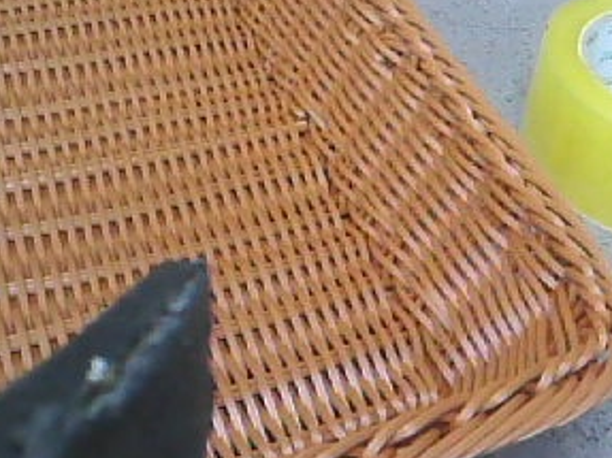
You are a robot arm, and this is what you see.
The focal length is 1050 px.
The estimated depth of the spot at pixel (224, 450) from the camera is 30.2 centimetres.
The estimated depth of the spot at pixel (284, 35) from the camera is 41.7 centimetres.
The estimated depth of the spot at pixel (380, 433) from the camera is 24.6 centimetres.
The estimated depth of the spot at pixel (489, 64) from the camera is 45.8 centimetres.
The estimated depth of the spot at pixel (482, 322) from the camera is 31.2 centimetres.
